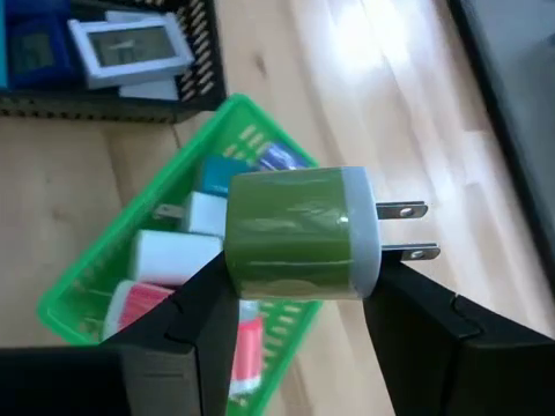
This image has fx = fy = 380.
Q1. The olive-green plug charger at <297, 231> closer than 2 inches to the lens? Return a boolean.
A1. False

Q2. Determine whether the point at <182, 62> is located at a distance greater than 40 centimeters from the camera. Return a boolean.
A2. False

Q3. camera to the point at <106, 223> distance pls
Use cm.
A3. 22.3 centimeters or so.

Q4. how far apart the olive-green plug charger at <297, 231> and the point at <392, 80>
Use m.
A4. Looks like 0.332 meters.

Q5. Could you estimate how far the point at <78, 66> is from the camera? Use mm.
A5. Roughly 205 millimeters from the viewpoint.

